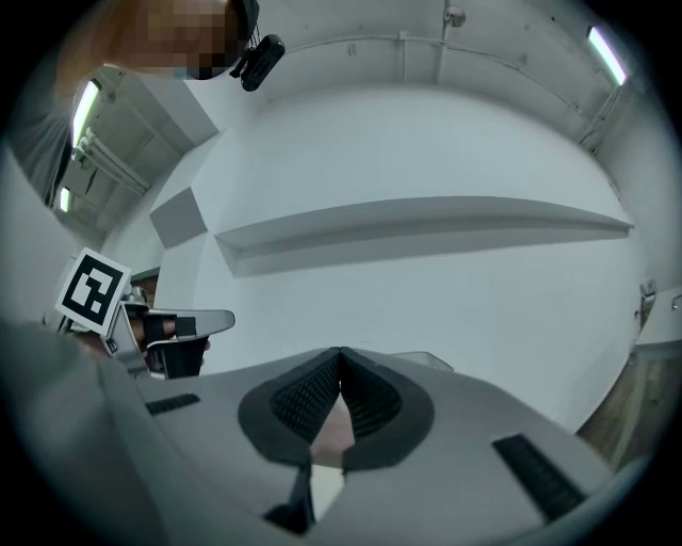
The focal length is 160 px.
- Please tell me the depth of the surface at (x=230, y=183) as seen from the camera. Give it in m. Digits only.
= 0.661
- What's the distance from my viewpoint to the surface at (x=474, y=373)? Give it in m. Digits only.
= 0.413
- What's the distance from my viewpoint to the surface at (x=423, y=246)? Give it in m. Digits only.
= 0.588
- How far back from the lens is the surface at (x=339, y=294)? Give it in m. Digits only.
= 0.582
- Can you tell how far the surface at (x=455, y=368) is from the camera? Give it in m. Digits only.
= 0.435
